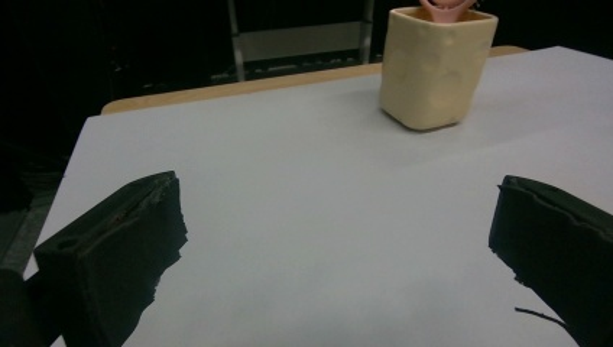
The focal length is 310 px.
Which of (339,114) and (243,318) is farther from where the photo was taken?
(339,114)

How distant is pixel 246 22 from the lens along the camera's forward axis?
64.81 inches

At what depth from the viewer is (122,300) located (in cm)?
6.3

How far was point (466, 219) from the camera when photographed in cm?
24.0

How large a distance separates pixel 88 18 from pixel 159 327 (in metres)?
1.396

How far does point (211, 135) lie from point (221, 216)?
5.17 inches

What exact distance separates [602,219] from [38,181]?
1.614 metres

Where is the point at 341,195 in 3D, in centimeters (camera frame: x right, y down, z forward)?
(3.0, 1.8, 26.4)

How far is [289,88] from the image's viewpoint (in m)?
0.447

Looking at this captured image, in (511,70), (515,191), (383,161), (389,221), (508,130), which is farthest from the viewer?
(511,70)

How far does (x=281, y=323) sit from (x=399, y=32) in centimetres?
28.2

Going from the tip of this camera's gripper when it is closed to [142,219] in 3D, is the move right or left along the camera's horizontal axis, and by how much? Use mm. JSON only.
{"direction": "left", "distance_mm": 46}

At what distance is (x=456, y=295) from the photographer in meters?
0.190

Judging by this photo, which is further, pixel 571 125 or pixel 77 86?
pixel 77 86

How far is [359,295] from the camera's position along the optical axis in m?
0.192

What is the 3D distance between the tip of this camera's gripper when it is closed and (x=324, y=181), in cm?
16.6

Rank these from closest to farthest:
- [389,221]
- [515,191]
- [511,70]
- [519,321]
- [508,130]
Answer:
1. [515,191]
2. [519,321]
3. [389,221]
4. [508,130]
5. [511,70]

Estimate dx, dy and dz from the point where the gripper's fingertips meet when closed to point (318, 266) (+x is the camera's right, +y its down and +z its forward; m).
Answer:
(-0.001, 0.054, 0.095)

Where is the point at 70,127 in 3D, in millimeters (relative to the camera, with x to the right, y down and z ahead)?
(-964, -188, 1269)

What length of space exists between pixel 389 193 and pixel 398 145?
3.12 inches

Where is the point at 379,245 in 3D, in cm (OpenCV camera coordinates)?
(5.2, 5.0, 22.2)

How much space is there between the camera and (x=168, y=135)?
1.142 ft

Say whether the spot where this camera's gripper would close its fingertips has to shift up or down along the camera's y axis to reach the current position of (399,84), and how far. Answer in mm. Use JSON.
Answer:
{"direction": "up", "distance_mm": 102}

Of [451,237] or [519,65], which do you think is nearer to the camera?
[451,237]

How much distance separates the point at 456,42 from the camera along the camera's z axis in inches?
11.22

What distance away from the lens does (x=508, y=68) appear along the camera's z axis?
0.500 m

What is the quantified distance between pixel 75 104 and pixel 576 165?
1544 millimetres
